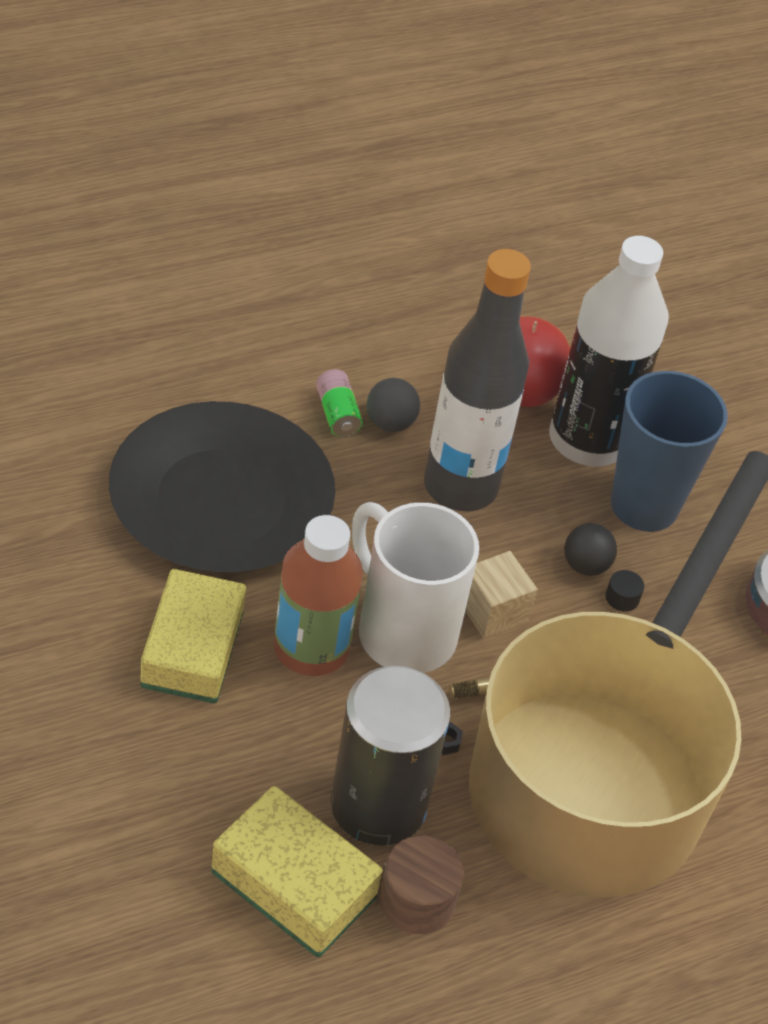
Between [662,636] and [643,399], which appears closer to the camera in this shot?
[662,636]

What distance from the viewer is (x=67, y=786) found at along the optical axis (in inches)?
51.56

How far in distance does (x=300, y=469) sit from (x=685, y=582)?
12.66 inches

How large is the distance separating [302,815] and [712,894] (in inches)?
11.16

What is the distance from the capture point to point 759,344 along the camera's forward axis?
65.69 inches

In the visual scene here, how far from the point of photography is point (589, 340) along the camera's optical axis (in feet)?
4.808

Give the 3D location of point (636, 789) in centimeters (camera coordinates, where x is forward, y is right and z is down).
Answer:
(135.5, 17.5, 19.3)

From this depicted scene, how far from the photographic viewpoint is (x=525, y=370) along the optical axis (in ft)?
4.643

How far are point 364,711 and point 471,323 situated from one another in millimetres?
318

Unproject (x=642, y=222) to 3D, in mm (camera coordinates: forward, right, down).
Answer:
(1755, 233, -261)

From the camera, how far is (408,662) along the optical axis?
139.2cm

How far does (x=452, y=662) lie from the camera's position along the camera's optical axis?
1.413 meters

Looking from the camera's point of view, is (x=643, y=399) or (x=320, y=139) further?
(x=320, y=139)

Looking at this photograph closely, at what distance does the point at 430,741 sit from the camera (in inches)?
48.13

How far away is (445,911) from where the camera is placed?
125.4 centimetres

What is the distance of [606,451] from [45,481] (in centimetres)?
43.8

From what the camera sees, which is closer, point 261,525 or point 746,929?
point 746,929
